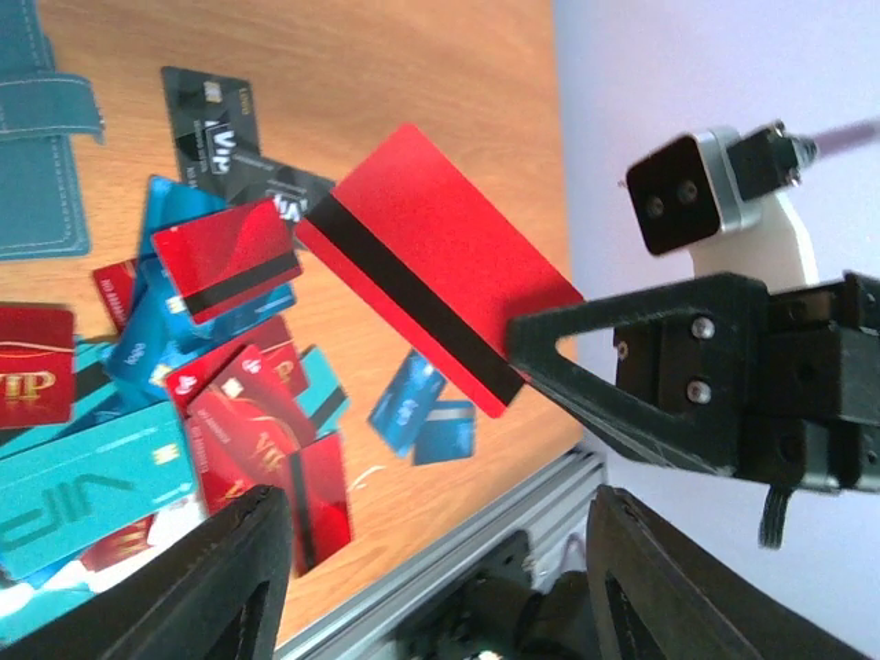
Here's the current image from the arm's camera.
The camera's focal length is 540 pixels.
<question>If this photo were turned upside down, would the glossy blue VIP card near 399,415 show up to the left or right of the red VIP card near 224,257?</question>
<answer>left</answer>
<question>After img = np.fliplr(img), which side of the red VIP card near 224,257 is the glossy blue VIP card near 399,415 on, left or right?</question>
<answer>left</answer>
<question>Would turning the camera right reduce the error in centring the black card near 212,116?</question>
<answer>no</answer>
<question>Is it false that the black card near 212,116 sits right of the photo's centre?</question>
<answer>yes</answer>
